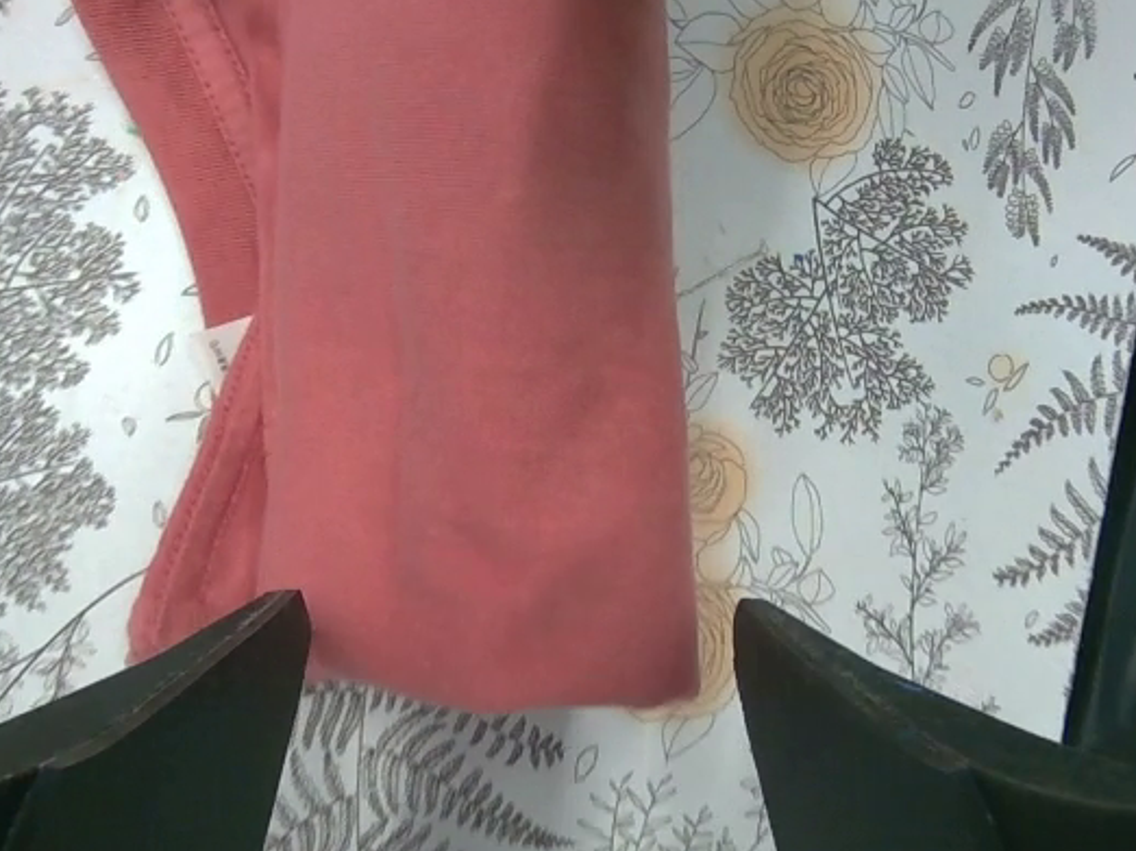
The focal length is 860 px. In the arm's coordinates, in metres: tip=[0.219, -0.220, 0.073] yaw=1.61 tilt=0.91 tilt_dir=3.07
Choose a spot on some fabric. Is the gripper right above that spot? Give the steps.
Fabric: pixel (447, 445)
Spot straight below the gripper: (513, 613)
Gap right in the picture: about -0.012 m
Gap up in the picture: about 0.029 m
Picture right, in the arm's axes = (cos(yaw), sin(yaw)) = (cos(1.61), sin(1.61)) = (-0.039, 0.999)
Picture up, in the arm's axes = (-sin(yaw), cos(yaw)) = (-0.999, -0.039)
Move = gap right * picture right + gap up * picture up = -0.012 * (-0.039, 0.999) + 0.029 * (-0.999, -0.039) = (-0.029, -0.013) m
Target = tip + move = (0.219, -0.220) + (-0.029, -0.013) = (0.190, -0.233) m
Length of the move = sqrt((-0.029)^2 + (-0.013)^2) = 0.032 m
Lined up (within 0.02 m)? 0.032 >= 0.02, so no
